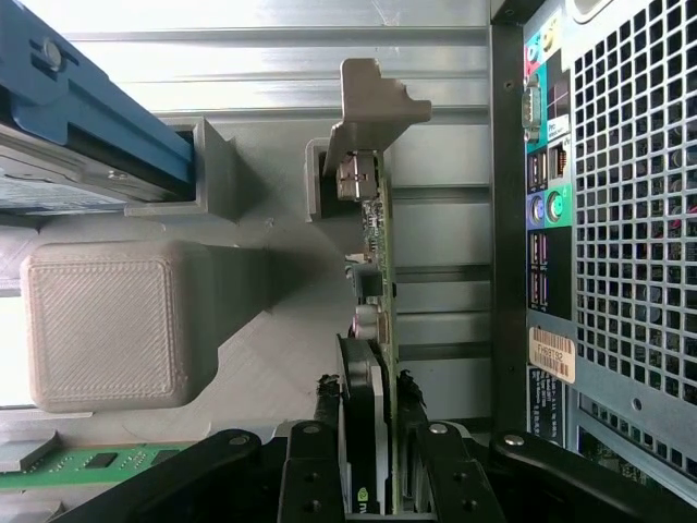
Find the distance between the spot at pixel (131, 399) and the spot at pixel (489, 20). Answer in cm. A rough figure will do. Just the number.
22
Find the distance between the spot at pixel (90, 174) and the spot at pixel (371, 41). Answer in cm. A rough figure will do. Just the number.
15
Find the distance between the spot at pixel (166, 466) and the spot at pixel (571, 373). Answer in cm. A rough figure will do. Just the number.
15
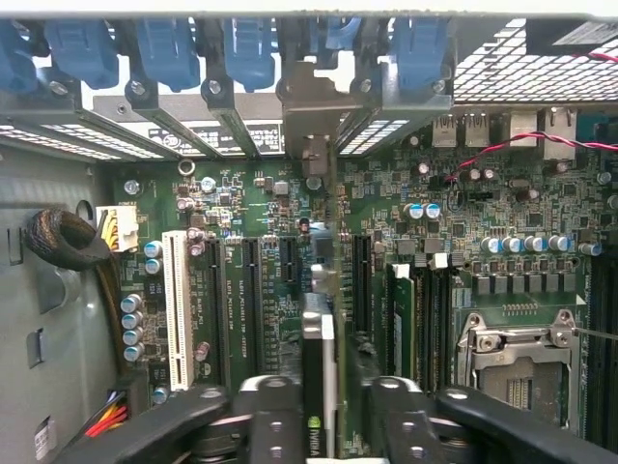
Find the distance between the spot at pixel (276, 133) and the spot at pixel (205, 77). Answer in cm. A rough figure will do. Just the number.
11
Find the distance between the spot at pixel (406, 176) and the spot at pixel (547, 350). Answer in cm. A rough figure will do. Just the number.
13
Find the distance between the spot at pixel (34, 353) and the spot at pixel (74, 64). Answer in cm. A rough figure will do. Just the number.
12
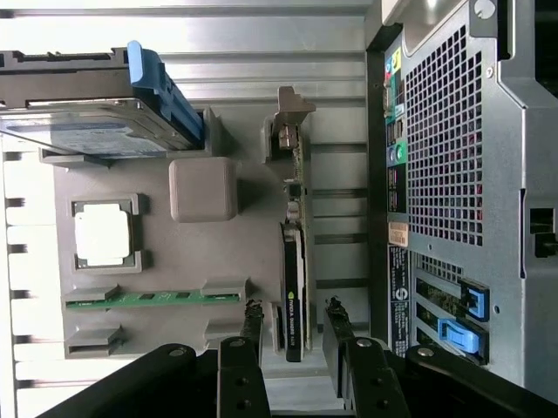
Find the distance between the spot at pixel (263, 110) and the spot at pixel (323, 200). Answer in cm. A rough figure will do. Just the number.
9
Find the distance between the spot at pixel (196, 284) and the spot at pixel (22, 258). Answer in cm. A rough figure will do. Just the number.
15
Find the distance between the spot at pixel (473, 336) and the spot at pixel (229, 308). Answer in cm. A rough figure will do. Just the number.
19
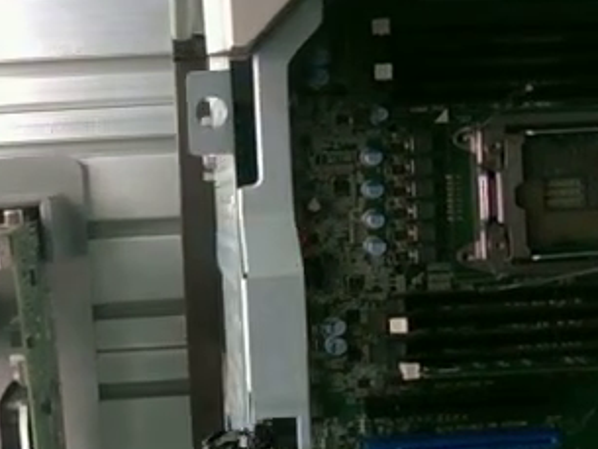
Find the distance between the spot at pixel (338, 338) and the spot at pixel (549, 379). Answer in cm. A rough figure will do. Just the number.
10
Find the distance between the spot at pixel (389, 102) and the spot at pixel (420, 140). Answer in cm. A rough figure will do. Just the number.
2
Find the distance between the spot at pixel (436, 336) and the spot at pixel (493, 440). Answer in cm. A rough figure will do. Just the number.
6
